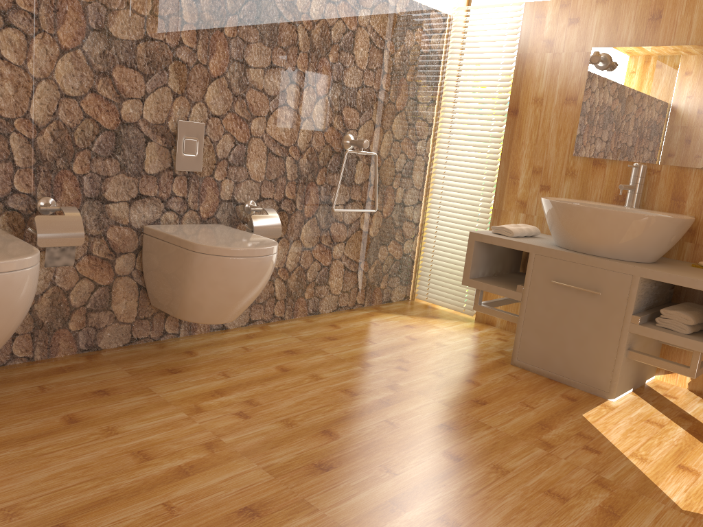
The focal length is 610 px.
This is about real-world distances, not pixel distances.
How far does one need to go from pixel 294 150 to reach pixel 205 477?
1680 mm

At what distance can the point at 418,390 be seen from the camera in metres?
2.40

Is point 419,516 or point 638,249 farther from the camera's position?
point 638,249

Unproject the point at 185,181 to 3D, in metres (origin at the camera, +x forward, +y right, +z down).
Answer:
(2.51, -0.68, -0.34)

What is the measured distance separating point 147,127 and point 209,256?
0.60m

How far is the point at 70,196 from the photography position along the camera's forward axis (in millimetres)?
2192

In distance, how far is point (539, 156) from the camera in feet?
10.5

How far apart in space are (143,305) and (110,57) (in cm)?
96

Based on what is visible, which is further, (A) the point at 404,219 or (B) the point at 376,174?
(A) the point at 404,219

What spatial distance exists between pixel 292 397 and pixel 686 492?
1295 mm

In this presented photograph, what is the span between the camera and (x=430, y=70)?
3475mm

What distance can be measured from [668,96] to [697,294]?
0.90 m

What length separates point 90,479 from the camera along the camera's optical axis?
5.13ft

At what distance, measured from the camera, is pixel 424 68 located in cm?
343

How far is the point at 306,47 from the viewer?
281cm

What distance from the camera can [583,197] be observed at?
305 centimetres

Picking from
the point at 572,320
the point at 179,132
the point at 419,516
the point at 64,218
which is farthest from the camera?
the point at 572,320

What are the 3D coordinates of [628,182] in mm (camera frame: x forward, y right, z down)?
(2896, 1318, -387)

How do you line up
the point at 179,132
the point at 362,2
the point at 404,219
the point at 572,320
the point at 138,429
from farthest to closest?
1. the point at 404,219
2. the point at 362,2
3. the point at 572,320
4. the point at 179,132
5. the point at 138,429

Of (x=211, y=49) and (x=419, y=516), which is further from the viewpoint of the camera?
(x=211, y=49)

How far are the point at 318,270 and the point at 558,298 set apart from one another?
3.93 feet

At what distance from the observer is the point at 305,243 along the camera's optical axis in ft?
10.1

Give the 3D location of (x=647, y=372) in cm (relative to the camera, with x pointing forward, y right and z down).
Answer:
(277, 135, 49)
